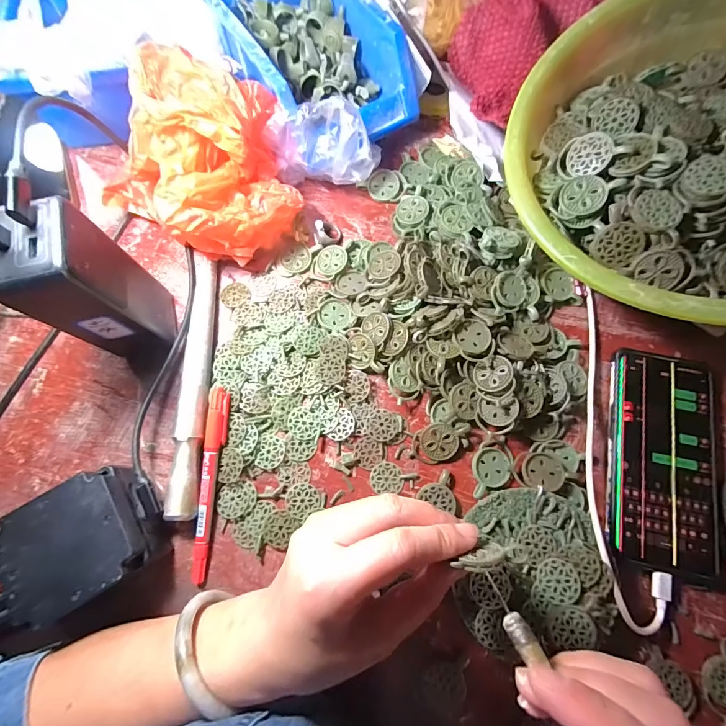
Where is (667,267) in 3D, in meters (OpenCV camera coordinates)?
(0.199, -0.062, 0.244)

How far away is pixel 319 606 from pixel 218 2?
1.503 feet

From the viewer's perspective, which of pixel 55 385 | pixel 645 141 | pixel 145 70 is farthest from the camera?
pixel 55 385

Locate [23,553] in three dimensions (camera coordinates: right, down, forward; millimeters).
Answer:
(-218, 122, 239)

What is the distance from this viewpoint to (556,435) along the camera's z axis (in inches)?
11.69

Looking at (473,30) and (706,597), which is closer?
(706,597)

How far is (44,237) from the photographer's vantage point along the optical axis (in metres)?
0.206

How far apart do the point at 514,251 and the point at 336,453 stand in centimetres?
22.1

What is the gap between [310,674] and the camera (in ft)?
0.594

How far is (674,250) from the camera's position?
240mm

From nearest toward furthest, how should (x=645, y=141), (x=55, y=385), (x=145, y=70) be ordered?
(x=645, y=141), (x=145, y=70), (x=55, y=385)

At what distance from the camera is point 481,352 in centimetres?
28.8

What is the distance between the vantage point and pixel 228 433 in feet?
0.960

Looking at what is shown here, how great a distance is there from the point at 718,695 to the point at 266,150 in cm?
53.3

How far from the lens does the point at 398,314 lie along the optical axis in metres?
0.309

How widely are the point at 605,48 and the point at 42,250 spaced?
430 millimetres

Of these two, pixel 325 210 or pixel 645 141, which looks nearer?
pixel 645 141

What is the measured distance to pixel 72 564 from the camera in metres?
0.234

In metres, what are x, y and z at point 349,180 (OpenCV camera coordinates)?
(-0.013, -0.165, 0.337)

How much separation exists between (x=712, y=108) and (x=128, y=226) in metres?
0.499

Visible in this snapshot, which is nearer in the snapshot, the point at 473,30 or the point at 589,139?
the point at 589,139

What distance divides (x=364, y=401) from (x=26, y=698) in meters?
0.267

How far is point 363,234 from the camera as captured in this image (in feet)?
1.154
